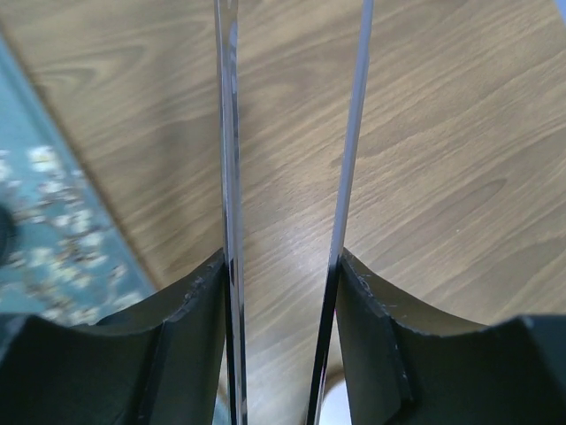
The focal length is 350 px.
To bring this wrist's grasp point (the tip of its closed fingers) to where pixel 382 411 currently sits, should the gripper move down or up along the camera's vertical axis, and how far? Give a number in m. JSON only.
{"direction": "down", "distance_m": 0.026}

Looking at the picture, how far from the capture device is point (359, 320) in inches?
3.84

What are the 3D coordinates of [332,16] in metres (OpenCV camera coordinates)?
(0.035, -0.148, 0.255)

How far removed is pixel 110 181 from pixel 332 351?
18.5cm

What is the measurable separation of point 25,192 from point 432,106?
0.939 ft

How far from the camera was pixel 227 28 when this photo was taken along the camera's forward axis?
0.238m

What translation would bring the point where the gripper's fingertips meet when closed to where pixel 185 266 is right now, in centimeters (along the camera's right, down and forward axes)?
(-6.3, 1.6, 7.3)

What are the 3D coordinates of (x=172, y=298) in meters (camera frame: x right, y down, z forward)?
(-0.030, 0.022, 0.091)

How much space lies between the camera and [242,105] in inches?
9.32

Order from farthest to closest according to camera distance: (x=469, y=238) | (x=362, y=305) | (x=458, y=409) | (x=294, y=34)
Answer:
(x=469, y=238), (x=294, y=34), (x=362, y=305), (x=458, y=409)

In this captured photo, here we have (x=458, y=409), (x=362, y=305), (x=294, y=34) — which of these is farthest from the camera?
(x=294, y=34)

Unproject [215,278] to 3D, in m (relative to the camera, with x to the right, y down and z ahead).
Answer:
(-0.023, 0.021, 0.114)

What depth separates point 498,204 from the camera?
27.6 centimetres

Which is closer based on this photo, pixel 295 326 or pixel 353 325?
pixel 353 325

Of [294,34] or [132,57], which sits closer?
[132,57]

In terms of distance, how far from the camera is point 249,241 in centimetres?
23.2

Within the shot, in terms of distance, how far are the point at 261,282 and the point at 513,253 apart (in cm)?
20.5

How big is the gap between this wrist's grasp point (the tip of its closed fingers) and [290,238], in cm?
8.9

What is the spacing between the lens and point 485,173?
0.275 meters

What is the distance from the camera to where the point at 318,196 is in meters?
0.244

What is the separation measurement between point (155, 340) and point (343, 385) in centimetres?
20.7

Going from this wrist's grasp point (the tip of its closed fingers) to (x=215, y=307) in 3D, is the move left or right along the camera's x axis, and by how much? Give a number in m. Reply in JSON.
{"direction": "left", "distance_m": 0.022}

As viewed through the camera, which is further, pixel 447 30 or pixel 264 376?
pixel 447 30

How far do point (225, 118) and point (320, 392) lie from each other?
0.196 m

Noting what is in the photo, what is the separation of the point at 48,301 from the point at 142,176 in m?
0.091

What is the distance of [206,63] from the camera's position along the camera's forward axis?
233 millimetres

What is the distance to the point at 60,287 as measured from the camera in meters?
0.202
